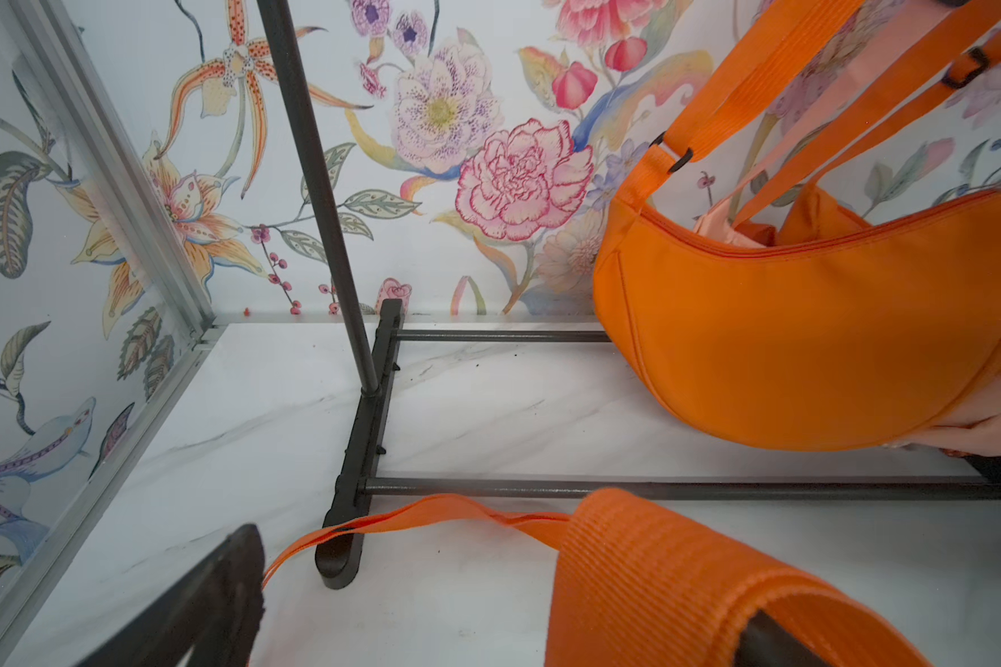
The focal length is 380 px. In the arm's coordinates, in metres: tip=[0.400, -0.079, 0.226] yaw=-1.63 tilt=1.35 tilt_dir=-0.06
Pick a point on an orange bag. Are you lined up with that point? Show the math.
Orange bag: at (818, 342)
Going straight down, the gripper lands: below the picture
Gap right in the picture ~ 0.276 m
Gap up in the picture ~ 0.174 m
Picture right, in the arm's axes = (cos(yaw), sin(yaw)) = (cos(-1.63), sin(-1.63)) = (-0.059, -0.998)
Picture up, in the arm's axes = (-sin(yaw), cos(yaw)) = (0.998, -0.059)
Move = gap right * picture right + gap up * picture up = 0.276 * (-0.059, -0.998) + 0.174 * (0.998, -0.059) = (0.157, -0.286) m
Target = tip + move = (0.400, -0.079) + (0.157, -0.286) = (0.557, -0.365) m
Length of the move = sqrt(0.157**2 + (-0.286)**2) = 0.326 m
Lined up (within 0.02 m)? 0.326 >= 0.02, so no
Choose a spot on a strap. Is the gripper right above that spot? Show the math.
Strap: at (795, 26)
Going straight down, the gripper lands: below the picture
Gap right in the picture ~ 0.195 m
Gap up in the picture ~ 0.227 m
Picture right, in the arm's axes = (cos(yaw), sin(yaw)) = (cos(-1.63), sin(-1.63)) = (-0.059, -0.998)
Picture up, in the arm's axes = (-sin(yaw), cos(yaw)) = (0.998, -0.059)
Move = gap right * picture right + gap up * picture up = 0.195 * (-0.059, -0.998) + 0.227 * (0.998, -0.059) = (0.215, -0.208) m
Target = tip + move = (0.400, -0.079) + (0.215, -0.208) = (0.615, -0.287) m
Length of the move = sqrt(0.215**2 + (-0.208)**2) = 0.299 m
Lined up (within 0.02 m)? 0.299 >= 0.02, so no
